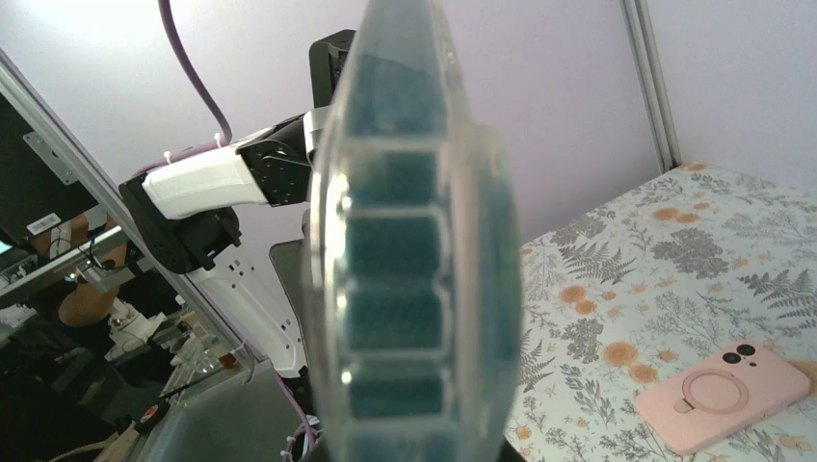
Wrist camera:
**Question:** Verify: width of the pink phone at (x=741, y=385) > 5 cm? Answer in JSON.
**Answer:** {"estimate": true}

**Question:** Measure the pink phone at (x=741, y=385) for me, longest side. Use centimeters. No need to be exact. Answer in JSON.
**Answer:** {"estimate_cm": 15}

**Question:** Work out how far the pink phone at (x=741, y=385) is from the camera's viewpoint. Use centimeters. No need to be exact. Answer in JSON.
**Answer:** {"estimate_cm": 42}

